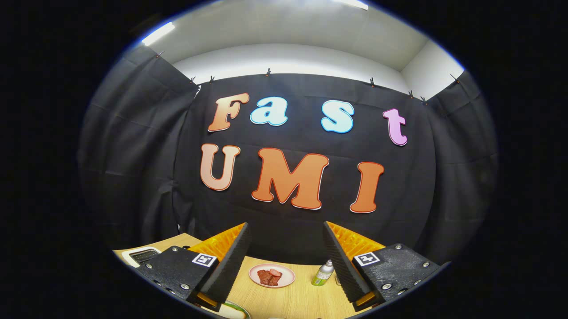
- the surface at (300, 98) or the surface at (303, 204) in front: The surface at (303, 204)
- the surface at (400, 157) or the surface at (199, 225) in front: The surface at (400, 157)
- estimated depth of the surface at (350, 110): 71 cm
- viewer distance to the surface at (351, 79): 75 cm
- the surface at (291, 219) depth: 67 cm
